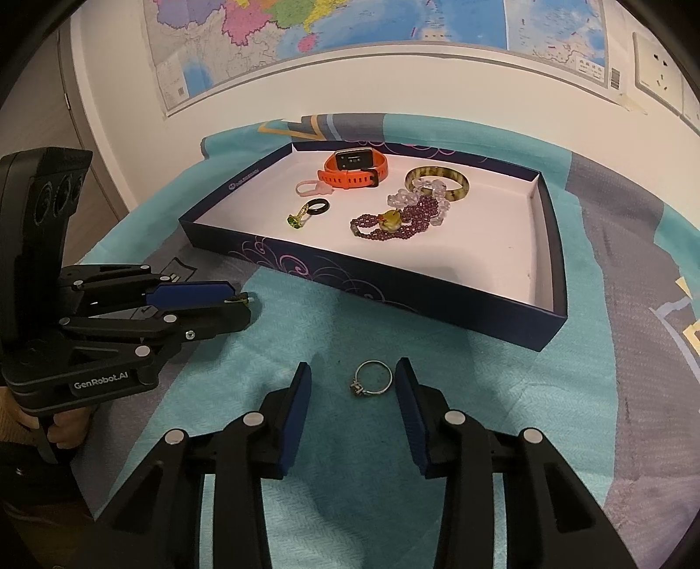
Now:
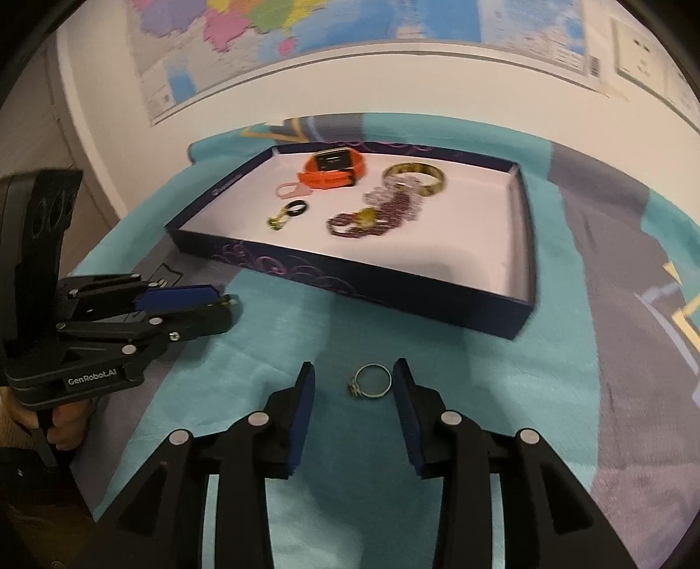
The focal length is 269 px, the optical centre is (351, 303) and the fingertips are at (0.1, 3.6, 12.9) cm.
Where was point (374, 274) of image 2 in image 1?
[401, 279]
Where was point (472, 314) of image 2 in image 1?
[501, 324]
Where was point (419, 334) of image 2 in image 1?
[446, 342]
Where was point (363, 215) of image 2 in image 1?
[388, 217]
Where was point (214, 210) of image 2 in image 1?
[231, 205]
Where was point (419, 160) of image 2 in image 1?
[442, 164]
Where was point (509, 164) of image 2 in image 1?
[533, 173]
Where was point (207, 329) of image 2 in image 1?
[223, 328]
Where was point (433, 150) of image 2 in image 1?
[456, 154]
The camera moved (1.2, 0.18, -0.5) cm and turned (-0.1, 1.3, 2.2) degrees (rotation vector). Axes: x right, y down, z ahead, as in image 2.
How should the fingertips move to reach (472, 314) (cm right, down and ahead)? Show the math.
Same point in image 1: (501, 324)
Lens distortion: too large to triangulate
Depth by eye ≈ 12.4 cm
Right of the camera ≈ 6.0 cm
Down from the camera ≈ 0.6 cm
From the fingertips = (right, down, depth) − fingertips = (6.0, 0.6, 12.4) − (0.1, 3.6, 12.9) = (5.9, -3.0, -0.5) cm
Would closing now pinch that exact spot? no
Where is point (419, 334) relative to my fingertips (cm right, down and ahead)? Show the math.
Same point in image 1: (446, 342)
Lens distortion: too large to triangulate
Depth by eye ≈ 13.8 cm
Right of the camera ≈ 3.6 cm
Down from the camera ≈ 1.7 cm
From the fingertips = (right, down, depth) − fingertips = (3.6, 1.7, 13.8) − (0.1, 3.6, 12.9) = (3.5, -1.9, 0.9) cm
Would closing now pinch that exact spot? maybe
